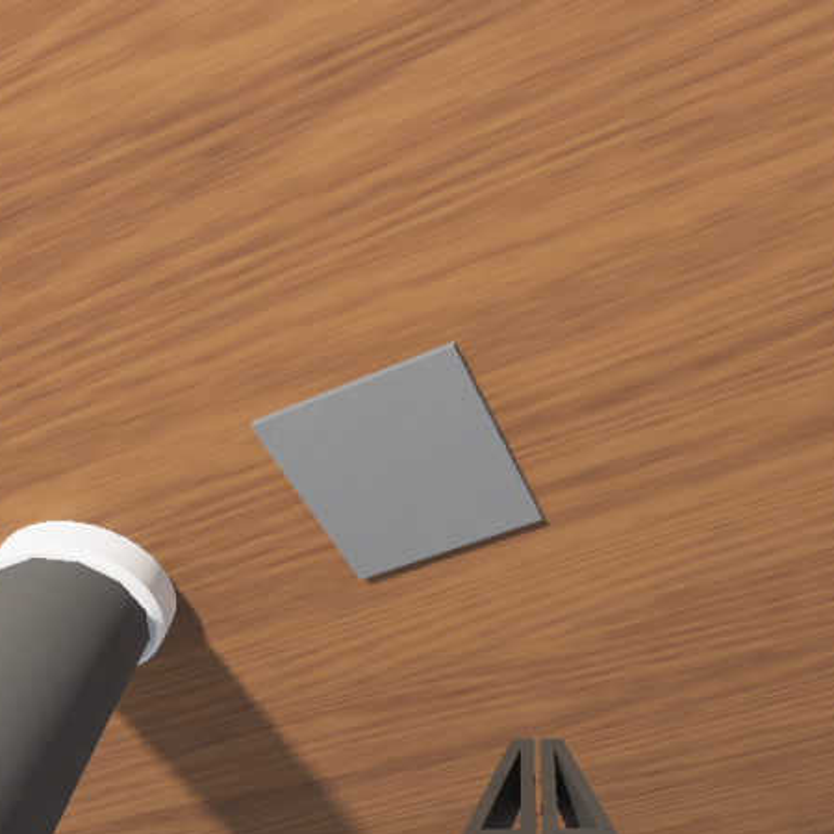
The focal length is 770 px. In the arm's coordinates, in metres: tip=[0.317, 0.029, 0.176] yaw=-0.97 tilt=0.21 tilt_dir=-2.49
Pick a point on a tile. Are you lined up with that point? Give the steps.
Tile: pixel (401, 462)
Going straight down, the gripper lands at: (518, 288)
Gap right in the image ≈ -0.056 m
Gap up in the image ≈ -0.078 m
Image right, in the arm's axes = (cos(yaw), sin(yaw)) = (cos(-0.97), sin(-0.97)) = (0.565, -0.825)
Image up, in the arm's axes = (-sin(yaw), cos(yaw)) = (0.825, 0.565)
Move = gap right × image right + gap up × image up = -0.056 × (0.565, -0.825) + (-0.078) × (0.825, 0.565) = (-0.096, 0.002) m
Target = tip + move = (0.317, 0.029) + (-0.096, 0.002) = (0.221, 0.031) m
Distance to move = √((-0.096)² + 0.002²) = 0.096 m
Lined up (within 0.02 m)? 0.096 ≥ 0.02, so no
